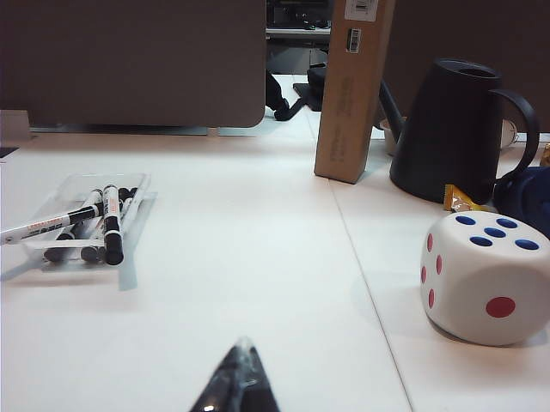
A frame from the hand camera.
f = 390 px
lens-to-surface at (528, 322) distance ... 0.293 m
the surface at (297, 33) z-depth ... 3.241 m
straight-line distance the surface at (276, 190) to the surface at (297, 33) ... 3.031 m
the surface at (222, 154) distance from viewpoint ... 0.683 m
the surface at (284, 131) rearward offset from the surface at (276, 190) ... 0.256 m
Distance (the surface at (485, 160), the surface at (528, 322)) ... 0.275 m
